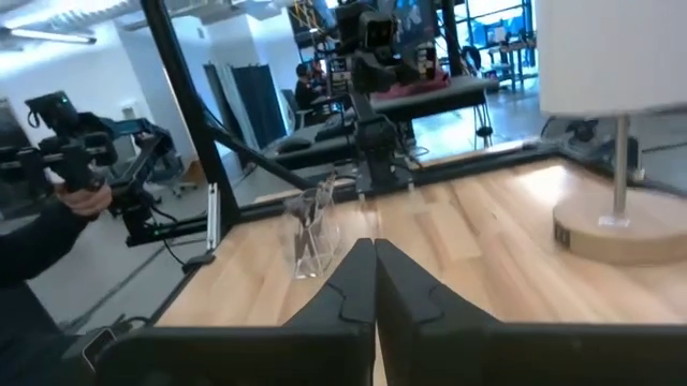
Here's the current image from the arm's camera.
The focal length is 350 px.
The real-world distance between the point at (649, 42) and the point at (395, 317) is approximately 39 cm.
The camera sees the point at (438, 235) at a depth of 55 cm.
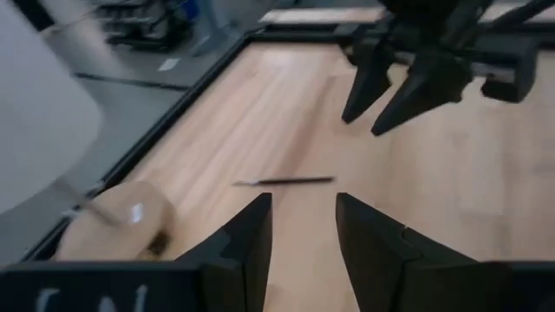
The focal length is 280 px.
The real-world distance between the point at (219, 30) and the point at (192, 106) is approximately 256 cm.
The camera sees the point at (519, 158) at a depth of 35 cm.
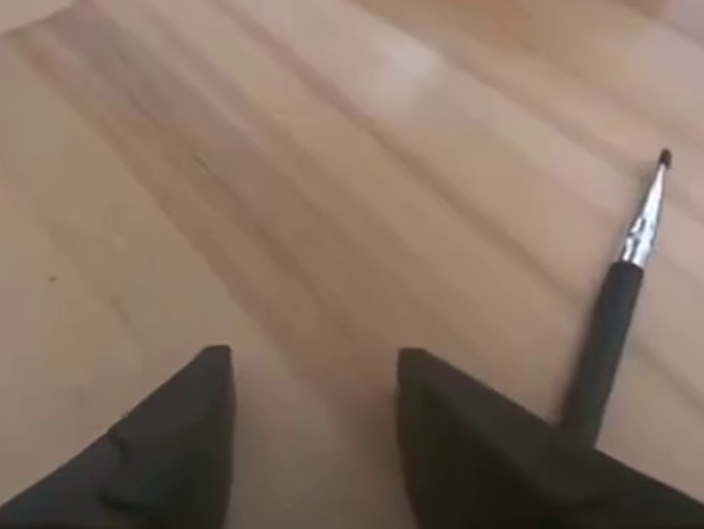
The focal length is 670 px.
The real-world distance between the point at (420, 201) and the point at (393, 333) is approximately 3 cm.
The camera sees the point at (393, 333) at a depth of 10 cm.
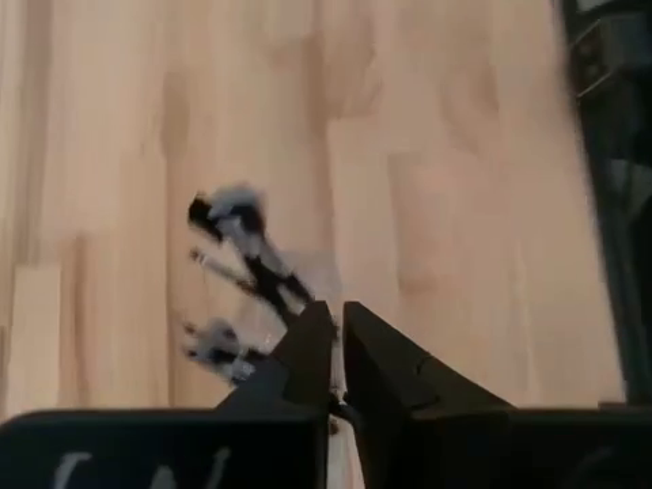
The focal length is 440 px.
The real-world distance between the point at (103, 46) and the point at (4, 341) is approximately 27 cm.
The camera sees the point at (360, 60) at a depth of 37 cm.
